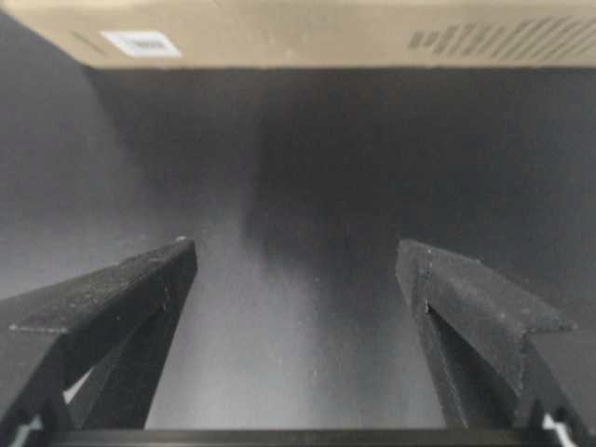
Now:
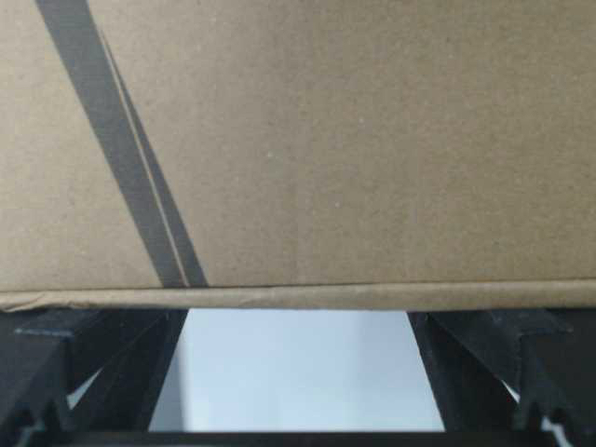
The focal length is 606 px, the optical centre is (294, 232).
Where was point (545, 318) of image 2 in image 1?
on the gripper
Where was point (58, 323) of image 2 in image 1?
on the gripper
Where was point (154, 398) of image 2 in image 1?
on the gripper
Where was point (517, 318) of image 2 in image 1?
on the gripper
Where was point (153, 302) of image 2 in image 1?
moved
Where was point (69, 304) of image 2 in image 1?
moved
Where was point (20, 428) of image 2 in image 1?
on the gripper
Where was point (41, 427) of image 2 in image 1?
on the gripper
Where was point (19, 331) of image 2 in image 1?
on the gripper
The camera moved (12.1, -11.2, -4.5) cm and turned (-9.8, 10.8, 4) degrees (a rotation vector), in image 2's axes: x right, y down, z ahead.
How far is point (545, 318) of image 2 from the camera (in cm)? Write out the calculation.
Same point in image 1: it moves with the camera, so can't triangulate
Depth by eye ≈ 9.3 cm
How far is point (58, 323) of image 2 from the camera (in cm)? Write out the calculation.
Same point in image 1: it moves with the camera, so can't triangulate
Depth by eye ≈ 9.2 cm
